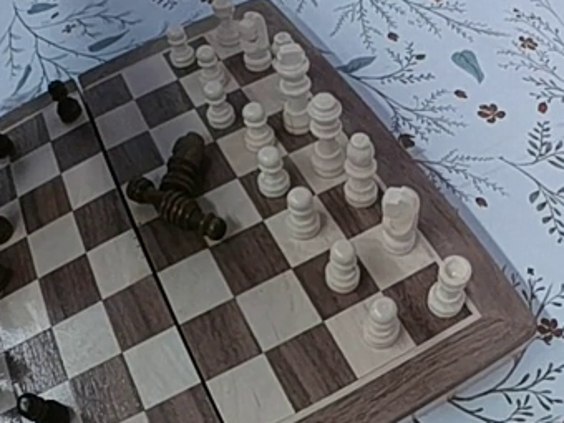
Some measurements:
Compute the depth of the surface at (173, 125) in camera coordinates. Around 321 mm.
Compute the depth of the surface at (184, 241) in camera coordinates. Around 275 mm.
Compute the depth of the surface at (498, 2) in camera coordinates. Around 394 mm.
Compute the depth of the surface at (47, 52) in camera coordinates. Around 425 mm.
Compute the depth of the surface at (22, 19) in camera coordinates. Around 463 mm.
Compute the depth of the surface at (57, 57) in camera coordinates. Around 418 mm.
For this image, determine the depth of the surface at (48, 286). Around 271 mm.
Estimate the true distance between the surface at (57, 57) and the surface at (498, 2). Around 346 mm.
